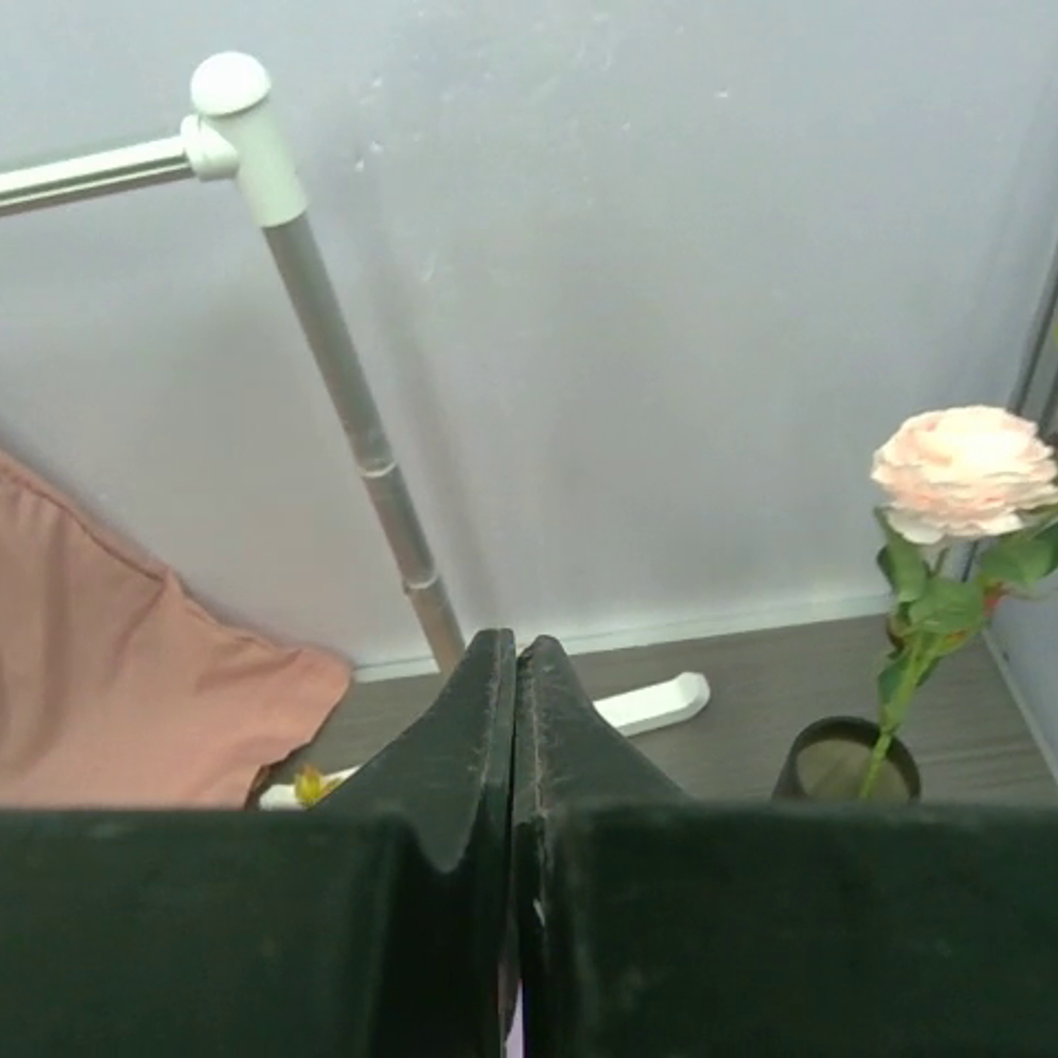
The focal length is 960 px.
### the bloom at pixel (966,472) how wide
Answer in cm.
It measures about 7.6 cm.

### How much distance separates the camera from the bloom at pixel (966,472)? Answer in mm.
I'd say 416 mm.

